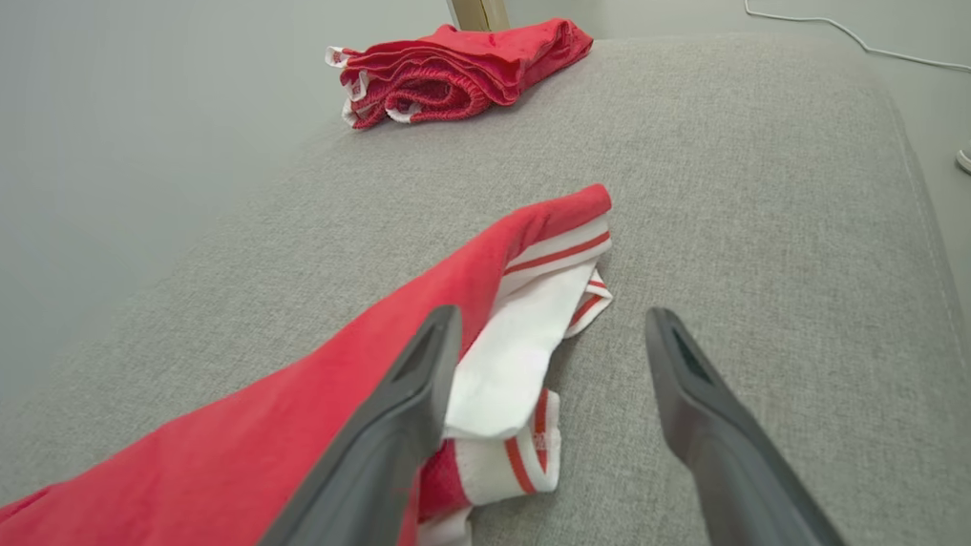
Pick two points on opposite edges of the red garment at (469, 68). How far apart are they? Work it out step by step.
True span ≈ 20.8 cm
Endpoints: (348, 92), (590, 45)
Span in pixels = √((590 - 348)² + (92 - 45)²) = 247 px
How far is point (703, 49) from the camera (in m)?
0.38
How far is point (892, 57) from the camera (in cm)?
102.3
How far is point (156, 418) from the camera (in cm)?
19.2
